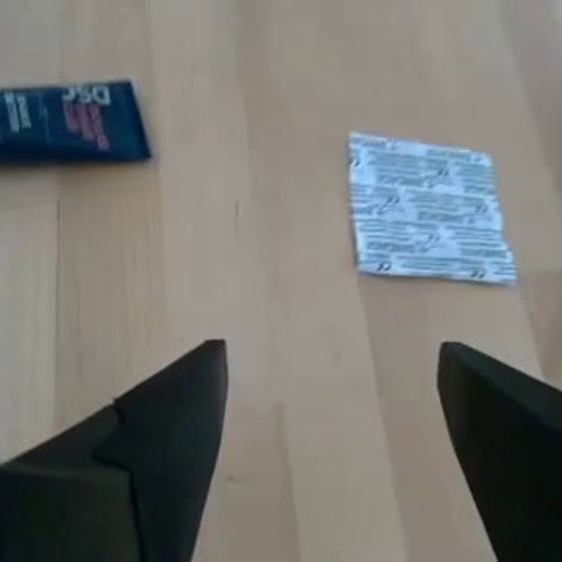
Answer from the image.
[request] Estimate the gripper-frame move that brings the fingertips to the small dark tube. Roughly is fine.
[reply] 12 centimetres to the left, 4 centimetres up, 14 centimetres forward.
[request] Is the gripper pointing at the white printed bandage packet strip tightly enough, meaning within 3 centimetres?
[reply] Nope.
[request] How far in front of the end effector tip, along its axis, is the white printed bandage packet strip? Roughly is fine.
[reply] 18 centimetres.
